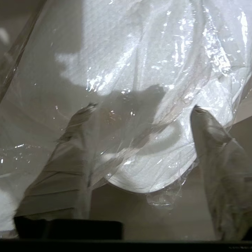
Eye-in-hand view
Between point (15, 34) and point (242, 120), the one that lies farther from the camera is point (242, 120).
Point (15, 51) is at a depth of 16 centimeters.
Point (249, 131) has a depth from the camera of 28 centimeters.
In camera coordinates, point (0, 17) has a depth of 16 centimeters.
